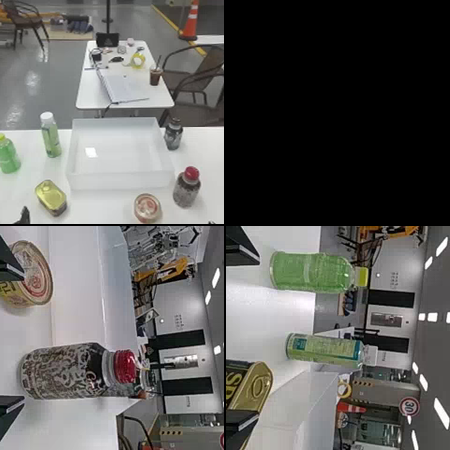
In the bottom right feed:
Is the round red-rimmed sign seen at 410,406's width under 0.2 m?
no

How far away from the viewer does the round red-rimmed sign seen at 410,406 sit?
Estimated at 4.66 m.

